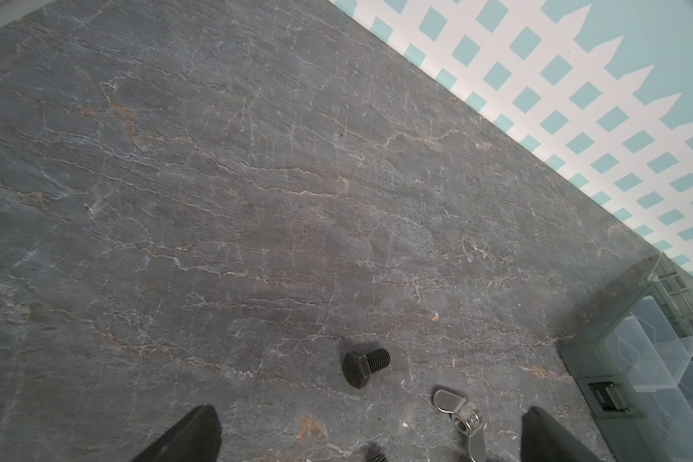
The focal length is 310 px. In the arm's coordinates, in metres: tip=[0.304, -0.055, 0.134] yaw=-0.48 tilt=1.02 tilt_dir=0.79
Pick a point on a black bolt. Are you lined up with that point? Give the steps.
Black bolt: at (361, 364)
Where the gripper would land if it went straight down: (275, 426)
Error right in the picture ~ 0.049 m
Error up in the picture ~ 0.036 m
Picture right, in the arm's axes = (cos(yaw), sin(yaw)) = (cos(-0.48), sin(-0.48)) = (0.887, -0.462)
Picture up, in the arm's axes = (-sin(yaw), cos(yaw)) = (0.462, 0.887)
Move = error right * picture right + error up * picture up = 0.049 * (0.887, -0.462) + 0.036 * (0.462, 0.887) = (0.060, 0.009) m
Target = tip + move = (0.304, -0.055) + (0.060, 0.009) = (0.364, -0.046) m
Distance to move = sqrt(0.060**2 + 0.009**2) = 0.061 m
Lined up (within 0.02 m)? 0.061 >= 0.02, so no
